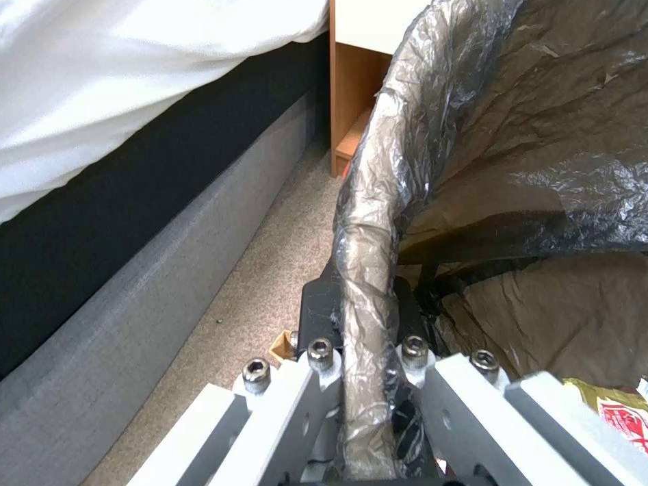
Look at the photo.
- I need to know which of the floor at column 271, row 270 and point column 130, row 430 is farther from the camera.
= floor at column 271, row 270
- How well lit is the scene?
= The scene is brightly lit, with shiny highlights on the plastic.
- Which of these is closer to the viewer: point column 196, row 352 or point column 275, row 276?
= point column 196, row 352
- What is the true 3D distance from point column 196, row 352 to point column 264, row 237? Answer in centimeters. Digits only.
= 25.7
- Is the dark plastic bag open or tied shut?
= The bag is open, with some of its inside visible.
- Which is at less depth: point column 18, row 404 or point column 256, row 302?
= point column 18, row 404
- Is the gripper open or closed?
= Closed on the plastic's edge
